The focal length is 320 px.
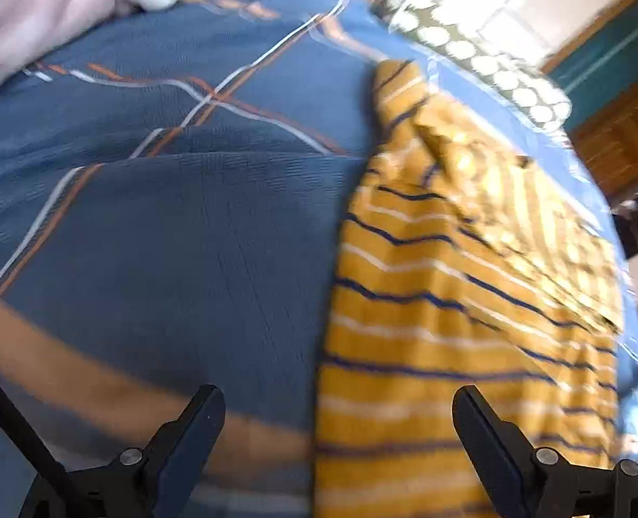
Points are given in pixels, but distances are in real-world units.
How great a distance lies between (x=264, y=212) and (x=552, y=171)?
0.529 metres

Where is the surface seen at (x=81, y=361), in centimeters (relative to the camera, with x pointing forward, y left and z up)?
(9.8, 9.5, -3.6)

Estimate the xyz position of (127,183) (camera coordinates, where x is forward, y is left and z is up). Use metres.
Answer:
(0.138, 0.094, 0.040)

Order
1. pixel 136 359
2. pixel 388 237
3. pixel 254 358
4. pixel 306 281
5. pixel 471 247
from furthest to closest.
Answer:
1. pixel 471 247
2. pixel 388 237
3. pixel 306 281
4. pixel 254 358
5. pixel 136 359

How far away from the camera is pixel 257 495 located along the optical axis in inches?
3.99

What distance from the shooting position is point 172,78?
0.181m

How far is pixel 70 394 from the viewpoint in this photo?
9.1cm

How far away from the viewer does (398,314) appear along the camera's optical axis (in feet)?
0.530

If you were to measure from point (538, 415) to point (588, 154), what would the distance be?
10.364ft

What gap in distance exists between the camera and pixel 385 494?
4.57 inches

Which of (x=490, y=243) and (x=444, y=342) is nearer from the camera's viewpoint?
(x=444, y=342)

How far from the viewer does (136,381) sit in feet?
0.346

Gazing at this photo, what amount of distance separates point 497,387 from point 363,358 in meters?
0.084

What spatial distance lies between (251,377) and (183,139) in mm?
131

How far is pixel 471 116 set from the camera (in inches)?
14.88

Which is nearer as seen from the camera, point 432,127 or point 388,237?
point 388,237

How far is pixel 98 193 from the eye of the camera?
12.9 cm

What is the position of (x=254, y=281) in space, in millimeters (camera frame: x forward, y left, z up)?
(145, 29, -10)

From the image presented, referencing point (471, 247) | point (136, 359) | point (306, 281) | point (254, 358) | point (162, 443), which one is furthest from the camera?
point (471, 247)

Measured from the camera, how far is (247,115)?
192 millimetres

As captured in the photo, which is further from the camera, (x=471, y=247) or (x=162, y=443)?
(x=471, y=247)

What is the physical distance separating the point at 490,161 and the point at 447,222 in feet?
0.493
